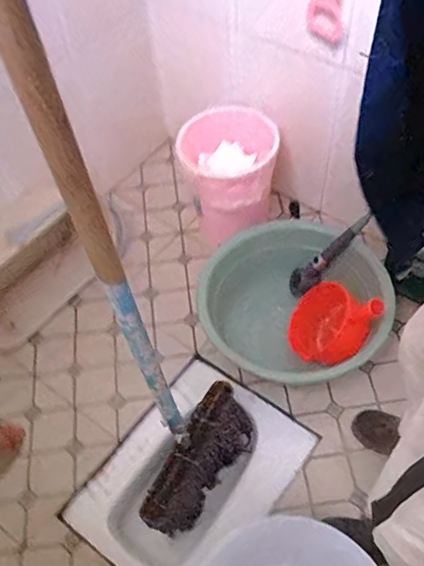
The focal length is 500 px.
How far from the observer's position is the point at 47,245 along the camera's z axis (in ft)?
4.851

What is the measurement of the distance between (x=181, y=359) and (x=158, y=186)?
64.0 centimetres

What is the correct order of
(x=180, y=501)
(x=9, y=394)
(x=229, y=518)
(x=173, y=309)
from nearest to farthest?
(x=180, y=501) → (x=229, y=518) → (x=9, y=394) → (x=173, y=309)

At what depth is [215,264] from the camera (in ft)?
4.136

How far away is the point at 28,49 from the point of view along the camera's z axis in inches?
13.62

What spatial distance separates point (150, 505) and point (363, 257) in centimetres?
85.2

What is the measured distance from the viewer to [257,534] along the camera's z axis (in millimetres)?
1014

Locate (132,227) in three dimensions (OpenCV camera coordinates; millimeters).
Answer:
(-238, -159, 1551)

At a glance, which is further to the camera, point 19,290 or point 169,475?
point 19,290

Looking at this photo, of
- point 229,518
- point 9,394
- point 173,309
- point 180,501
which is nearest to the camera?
point 180,501

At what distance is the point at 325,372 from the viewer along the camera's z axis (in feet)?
3.589

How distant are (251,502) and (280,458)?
0.119 m

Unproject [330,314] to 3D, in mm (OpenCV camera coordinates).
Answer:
(278, 76, 1168)

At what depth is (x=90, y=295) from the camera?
1414mm

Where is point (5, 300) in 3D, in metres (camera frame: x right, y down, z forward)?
(-0.565, 0.051, 1.397)

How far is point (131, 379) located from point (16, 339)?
328 millimetres

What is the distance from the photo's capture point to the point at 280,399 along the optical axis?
1.195 metres

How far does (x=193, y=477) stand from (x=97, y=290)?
2.140 feet

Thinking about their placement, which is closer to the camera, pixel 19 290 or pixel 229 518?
pixel 229 518

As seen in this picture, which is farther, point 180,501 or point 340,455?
point 340,455

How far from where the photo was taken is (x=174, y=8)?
1353 mm

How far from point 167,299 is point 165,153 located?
0.566 metres

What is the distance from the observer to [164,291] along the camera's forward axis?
1.437m
